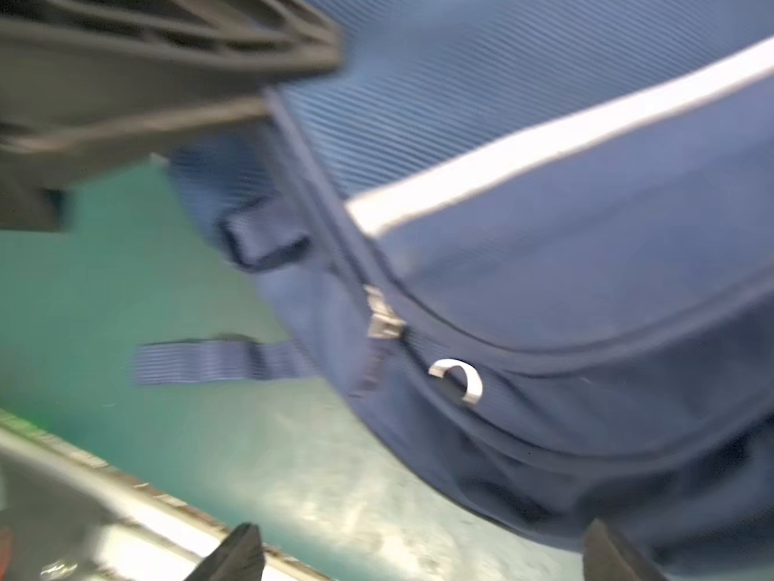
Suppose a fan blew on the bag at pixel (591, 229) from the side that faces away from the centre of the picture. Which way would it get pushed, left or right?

left

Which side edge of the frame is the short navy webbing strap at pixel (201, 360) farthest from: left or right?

right

